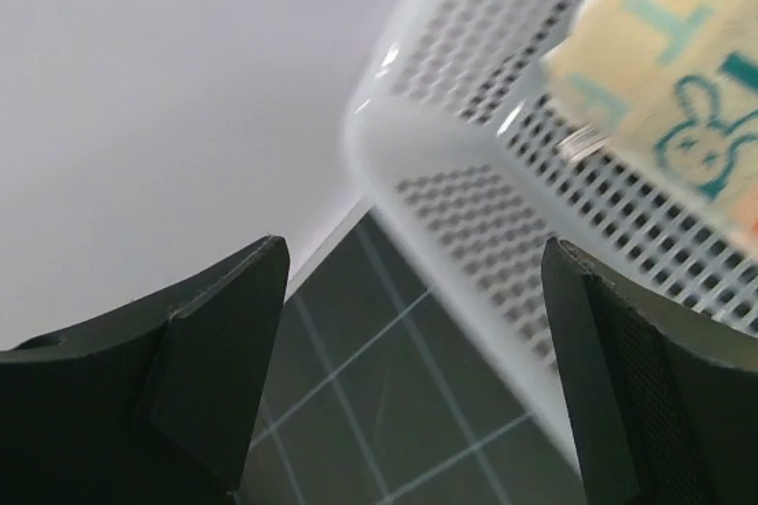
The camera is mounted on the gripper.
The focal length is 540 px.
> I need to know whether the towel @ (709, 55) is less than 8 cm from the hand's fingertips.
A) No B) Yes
A
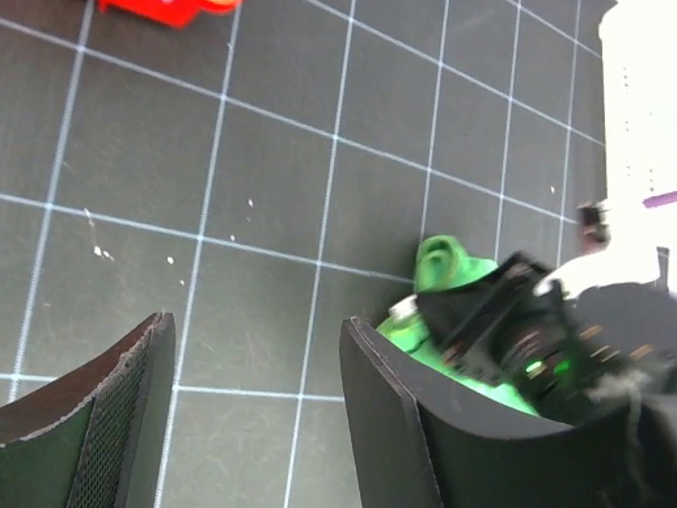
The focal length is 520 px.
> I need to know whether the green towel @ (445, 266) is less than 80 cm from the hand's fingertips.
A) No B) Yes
B
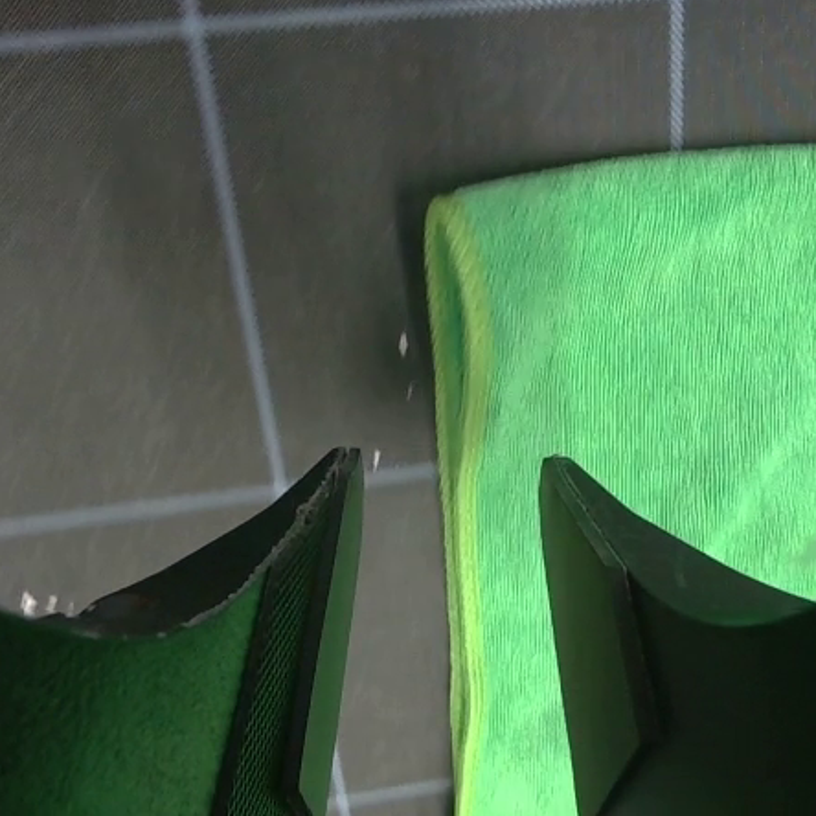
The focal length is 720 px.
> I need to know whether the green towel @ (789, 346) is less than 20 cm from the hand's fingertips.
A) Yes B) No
A
